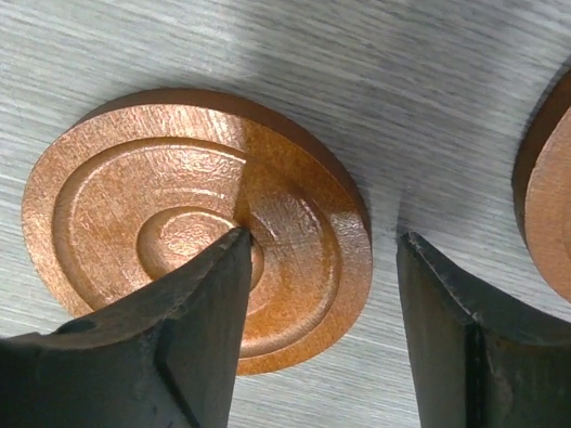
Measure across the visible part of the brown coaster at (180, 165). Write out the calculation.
True size ≈ 10.4 cm
Edges: (37, 164), (369, 281)
Apparent size = √((369 - 37)² + (281 - 164)²) = 352 px
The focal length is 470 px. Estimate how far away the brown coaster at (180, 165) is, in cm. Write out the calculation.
Depth = focal length × true size / apparent size = 470 × 10.4 / 352 = 13.9 cm
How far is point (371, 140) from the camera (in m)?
0.134
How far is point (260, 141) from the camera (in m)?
0.126
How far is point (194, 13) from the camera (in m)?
0.117
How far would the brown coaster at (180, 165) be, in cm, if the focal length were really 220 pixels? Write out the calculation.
Depth = focal length × true size / apparent size = 220 × 10.4 / 352 = 6.5 cm
